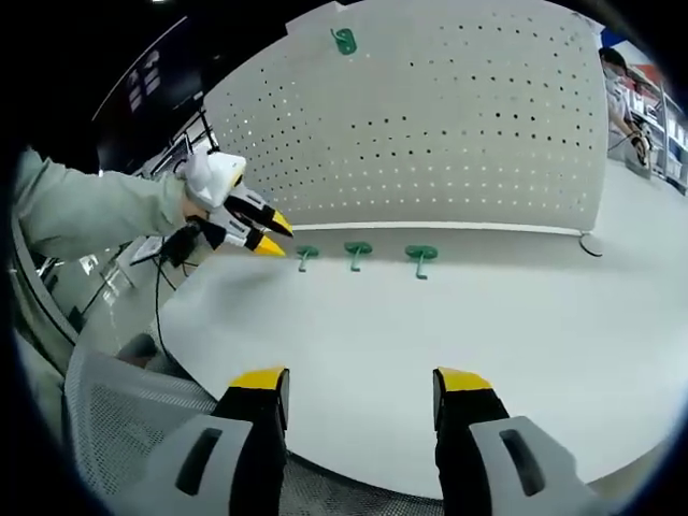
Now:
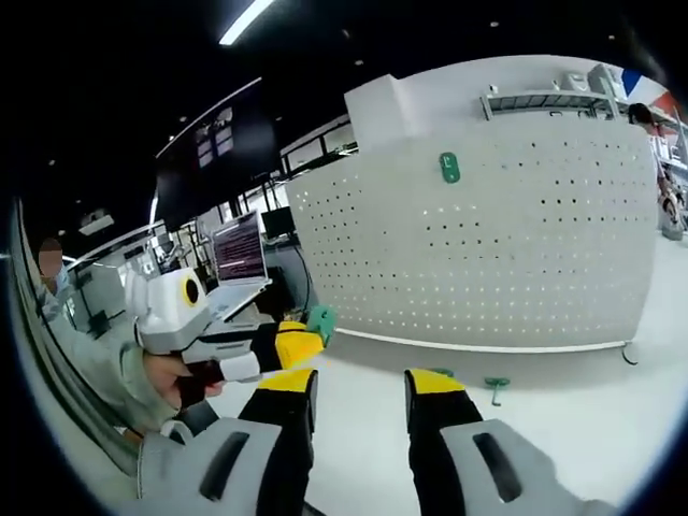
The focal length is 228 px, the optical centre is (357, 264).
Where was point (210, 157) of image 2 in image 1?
[139, 99]
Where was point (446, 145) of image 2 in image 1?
[341, 24]
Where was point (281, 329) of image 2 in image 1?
moved
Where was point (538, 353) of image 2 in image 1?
[474, 229]
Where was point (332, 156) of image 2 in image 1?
hidden
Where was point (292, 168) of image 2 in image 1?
hidden
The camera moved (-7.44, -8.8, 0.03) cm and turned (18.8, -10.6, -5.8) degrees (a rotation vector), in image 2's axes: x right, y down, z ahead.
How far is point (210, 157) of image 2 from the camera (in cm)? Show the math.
Match in image 1: (139, 99)
Lens distortion: too large to triangulate
Depth by eye ≈ 56.9 cm
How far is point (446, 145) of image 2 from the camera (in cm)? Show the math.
Match in image 1: (341, 24)
Lens distortion: too large to triangulate
Depth by eye ≈ 26.9 cm
